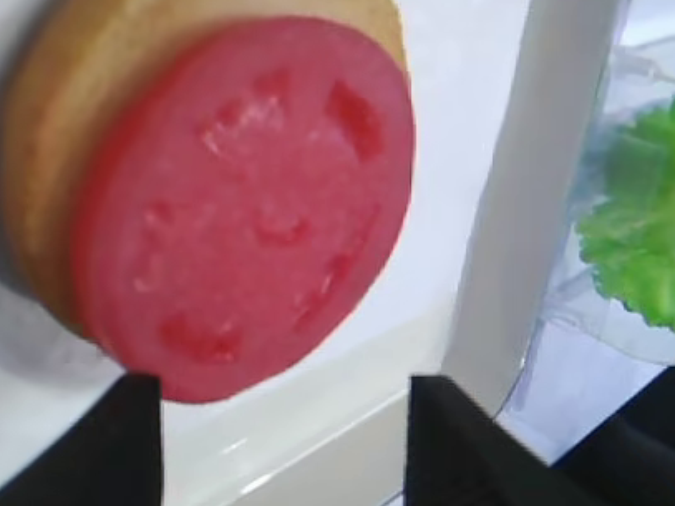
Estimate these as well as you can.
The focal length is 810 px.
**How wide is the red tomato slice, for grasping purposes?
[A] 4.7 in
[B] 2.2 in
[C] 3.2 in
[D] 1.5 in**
[C]

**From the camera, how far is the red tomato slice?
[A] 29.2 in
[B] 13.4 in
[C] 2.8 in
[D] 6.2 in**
[D]

